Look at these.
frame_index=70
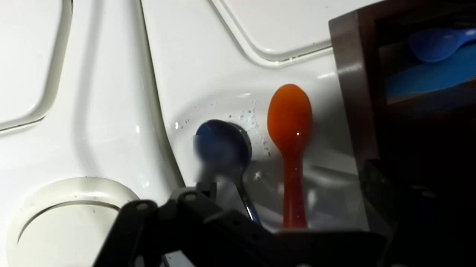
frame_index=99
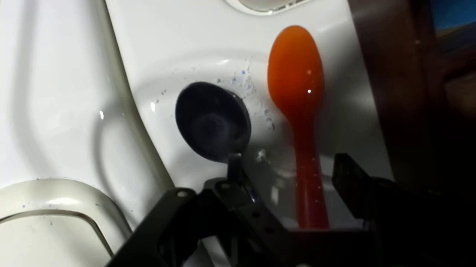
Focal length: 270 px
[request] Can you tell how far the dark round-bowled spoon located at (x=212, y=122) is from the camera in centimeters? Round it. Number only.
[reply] 15
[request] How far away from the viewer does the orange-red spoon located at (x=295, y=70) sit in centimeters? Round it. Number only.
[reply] 15
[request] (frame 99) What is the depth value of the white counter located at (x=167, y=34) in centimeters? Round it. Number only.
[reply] 17
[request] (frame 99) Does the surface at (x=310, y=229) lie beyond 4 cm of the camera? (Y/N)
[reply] Y
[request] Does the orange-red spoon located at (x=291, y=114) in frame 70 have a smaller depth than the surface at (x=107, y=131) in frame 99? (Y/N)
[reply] N
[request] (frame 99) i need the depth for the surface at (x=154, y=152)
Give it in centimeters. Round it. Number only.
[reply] 17
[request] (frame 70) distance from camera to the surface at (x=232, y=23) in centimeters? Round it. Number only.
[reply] 22
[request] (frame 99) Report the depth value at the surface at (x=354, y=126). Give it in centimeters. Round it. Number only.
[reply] 17
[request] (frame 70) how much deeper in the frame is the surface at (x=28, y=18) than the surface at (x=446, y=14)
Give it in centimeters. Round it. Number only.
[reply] 7
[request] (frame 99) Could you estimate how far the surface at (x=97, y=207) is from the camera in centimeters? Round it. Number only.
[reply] 16
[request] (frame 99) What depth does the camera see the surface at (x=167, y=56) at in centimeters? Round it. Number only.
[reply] 17
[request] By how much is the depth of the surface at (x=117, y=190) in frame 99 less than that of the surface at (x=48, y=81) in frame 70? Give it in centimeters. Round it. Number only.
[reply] 6
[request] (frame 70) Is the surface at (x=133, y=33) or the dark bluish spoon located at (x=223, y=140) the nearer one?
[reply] dark bluish spoon located at (x=223, y=140)
